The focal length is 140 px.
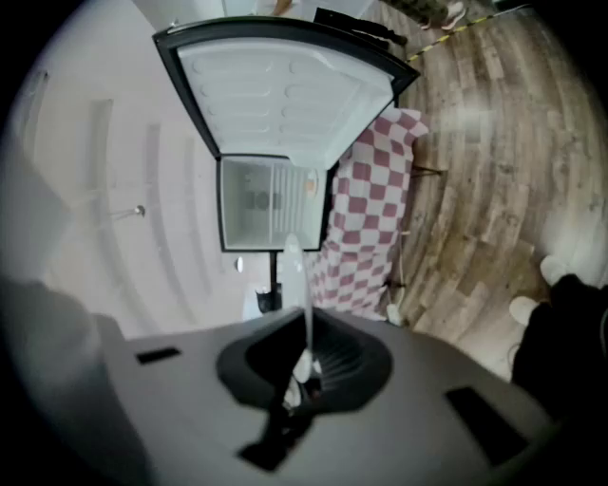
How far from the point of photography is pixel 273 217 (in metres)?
0.758

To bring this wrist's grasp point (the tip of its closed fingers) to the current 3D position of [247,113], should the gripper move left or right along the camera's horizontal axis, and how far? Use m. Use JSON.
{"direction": "left", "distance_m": 0.130}

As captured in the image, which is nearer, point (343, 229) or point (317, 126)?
point (317, 126)

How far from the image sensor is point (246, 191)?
677 millimetres

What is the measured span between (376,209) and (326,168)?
26.0 cm

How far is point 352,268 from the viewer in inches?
24.52

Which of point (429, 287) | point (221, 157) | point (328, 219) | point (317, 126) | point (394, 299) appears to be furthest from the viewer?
point (394, 299)

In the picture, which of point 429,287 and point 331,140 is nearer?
point 331,140

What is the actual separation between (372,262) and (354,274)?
0.342ft

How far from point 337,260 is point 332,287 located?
0.145 m

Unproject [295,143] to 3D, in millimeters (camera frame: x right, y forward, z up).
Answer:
(-32, 389, 295)

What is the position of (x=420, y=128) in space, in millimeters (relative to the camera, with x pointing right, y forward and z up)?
(459, 394, 449)

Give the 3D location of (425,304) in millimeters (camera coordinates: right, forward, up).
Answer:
(808, 759, -438)

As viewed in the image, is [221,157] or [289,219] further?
[289,219]

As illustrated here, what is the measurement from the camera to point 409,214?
894mm

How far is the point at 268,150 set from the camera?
420 millimetres

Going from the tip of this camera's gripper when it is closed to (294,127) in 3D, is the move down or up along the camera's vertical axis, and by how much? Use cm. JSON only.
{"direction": "up", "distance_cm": 34.7}

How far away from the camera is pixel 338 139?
1.107ft

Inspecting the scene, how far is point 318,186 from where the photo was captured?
597 millimetres

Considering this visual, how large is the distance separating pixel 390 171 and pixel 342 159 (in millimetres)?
201

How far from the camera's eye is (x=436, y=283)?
695 mm

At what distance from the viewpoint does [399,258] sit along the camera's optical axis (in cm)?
99.0

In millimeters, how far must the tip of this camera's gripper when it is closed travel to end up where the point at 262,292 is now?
1191

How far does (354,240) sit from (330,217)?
0.475 ft

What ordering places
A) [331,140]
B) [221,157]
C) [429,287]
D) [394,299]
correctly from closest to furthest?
[331,140], [221,157], [429,287], [394,299]

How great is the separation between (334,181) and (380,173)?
18.1 cm

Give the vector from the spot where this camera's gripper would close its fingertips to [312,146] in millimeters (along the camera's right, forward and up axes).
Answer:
(25, 292, 343)
